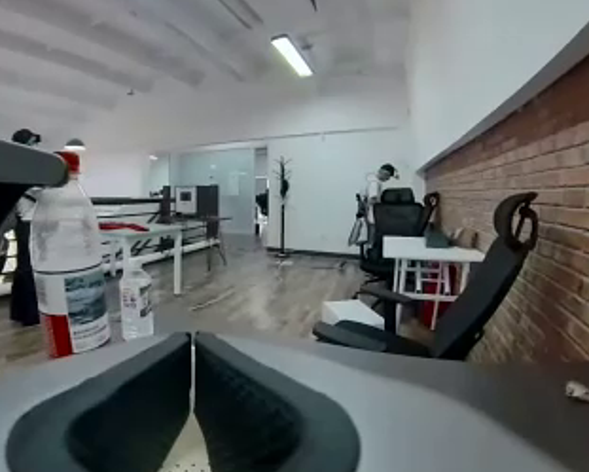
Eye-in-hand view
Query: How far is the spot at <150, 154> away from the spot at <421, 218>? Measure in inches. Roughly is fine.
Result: 181 in
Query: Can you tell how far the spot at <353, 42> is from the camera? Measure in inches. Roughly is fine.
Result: 146 in
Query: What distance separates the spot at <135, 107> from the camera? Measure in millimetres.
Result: 4714 mm
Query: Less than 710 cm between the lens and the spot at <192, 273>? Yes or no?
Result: Yes
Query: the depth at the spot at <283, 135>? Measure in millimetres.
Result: 5071 mm
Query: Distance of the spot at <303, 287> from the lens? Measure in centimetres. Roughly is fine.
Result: 358 cm
